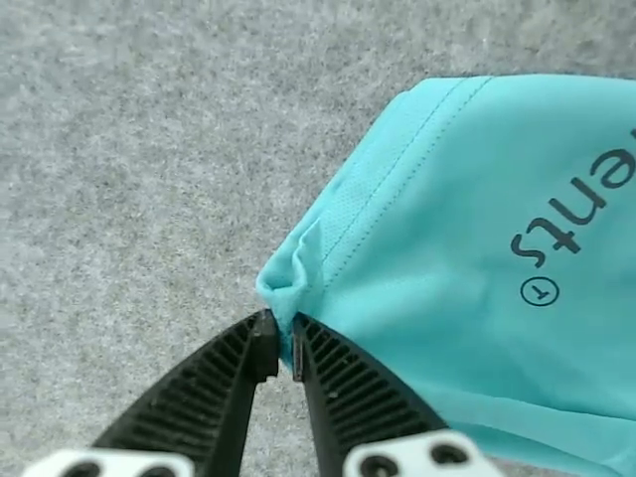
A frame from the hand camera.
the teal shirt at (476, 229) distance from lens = 14 centimeters.
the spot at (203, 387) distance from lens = 10 centimeters.
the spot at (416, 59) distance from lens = 15 centimeters.
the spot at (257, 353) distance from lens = 12 centimeters.
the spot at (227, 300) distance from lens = 18 centimeters.
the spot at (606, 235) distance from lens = 14 centimeters.
